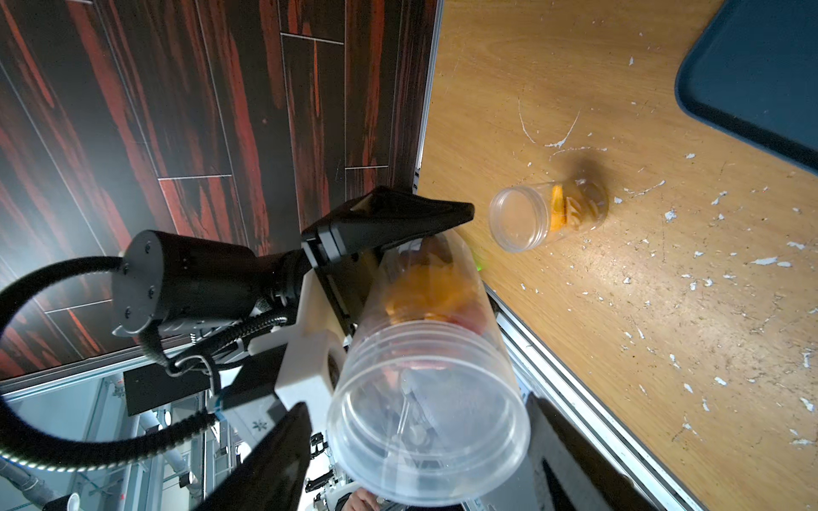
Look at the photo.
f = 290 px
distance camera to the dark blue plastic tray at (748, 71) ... 22 centimetres
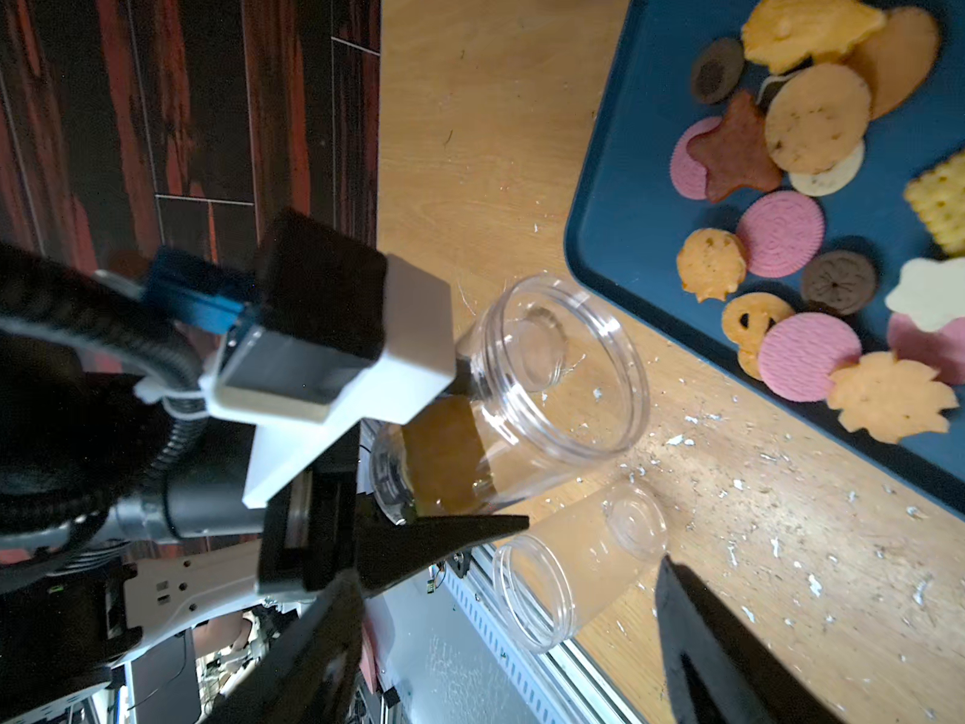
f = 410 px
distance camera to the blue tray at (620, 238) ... 30 centimetres
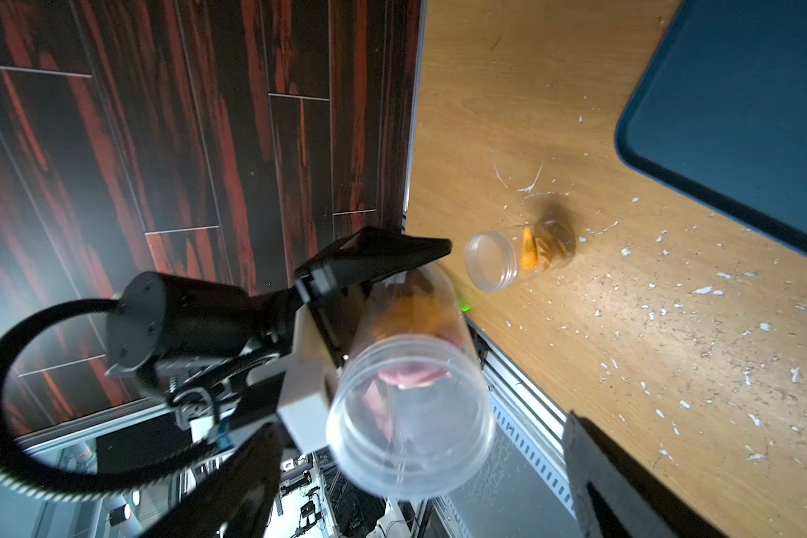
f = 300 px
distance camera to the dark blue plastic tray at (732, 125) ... 25 centimetres
